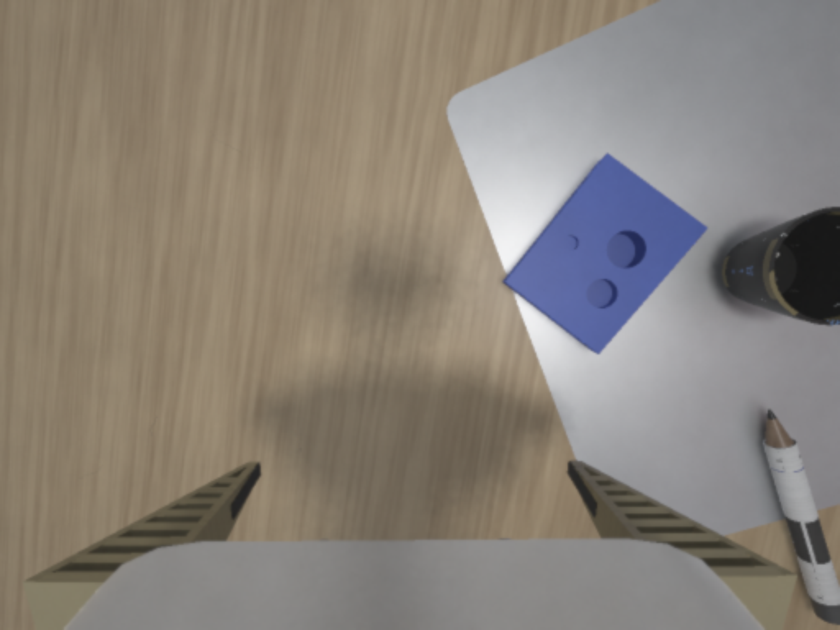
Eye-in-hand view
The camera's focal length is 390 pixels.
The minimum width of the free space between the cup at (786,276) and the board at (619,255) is 20 millimeters.
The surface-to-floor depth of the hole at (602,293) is 9 millimeters.
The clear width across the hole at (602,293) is 17 millimeters.
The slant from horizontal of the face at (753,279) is 80 degrees.
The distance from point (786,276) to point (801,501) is 126 millimeters.
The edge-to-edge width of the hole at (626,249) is 21 millimeters.
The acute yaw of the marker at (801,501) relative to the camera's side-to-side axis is 71 degrees.
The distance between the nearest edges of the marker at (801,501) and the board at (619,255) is 96 millimeters.
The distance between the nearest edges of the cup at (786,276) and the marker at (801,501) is 58 millimeters.
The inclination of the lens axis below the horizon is 82 degrees.
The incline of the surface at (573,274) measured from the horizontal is 0 degrees.
